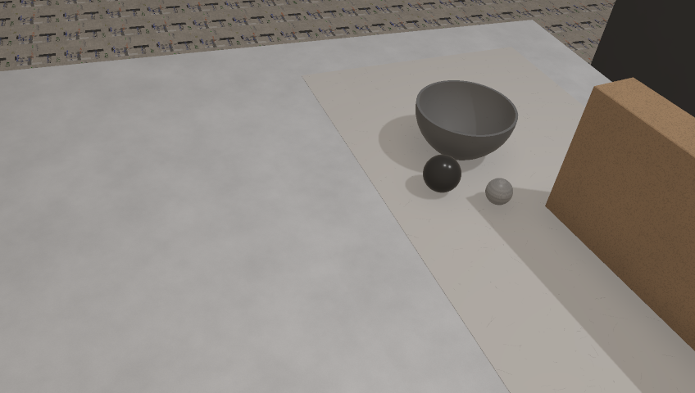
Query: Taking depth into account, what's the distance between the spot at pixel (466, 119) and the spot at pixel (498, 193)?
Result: 15cm.
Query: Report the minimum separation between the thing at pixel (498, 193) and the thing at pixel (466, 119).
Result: 4cm.
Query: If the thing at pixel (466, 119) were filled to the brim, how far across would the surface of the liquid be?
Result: 11cm.
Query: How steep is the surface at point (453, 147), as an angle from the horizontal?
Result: 70 deg.
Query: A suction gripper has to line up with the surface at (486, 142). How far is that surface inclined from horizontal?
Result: 84 deg.
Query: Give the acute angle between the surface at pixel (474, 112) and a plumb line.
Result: 32 deg.
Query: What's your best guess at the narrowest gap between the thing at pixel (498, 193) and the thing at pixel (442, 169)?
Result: 3cm.
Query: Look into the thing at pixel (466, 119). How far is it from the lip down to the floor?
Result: 6cm.
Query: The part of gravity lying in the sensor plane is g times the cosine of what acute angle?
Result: 41 deg.
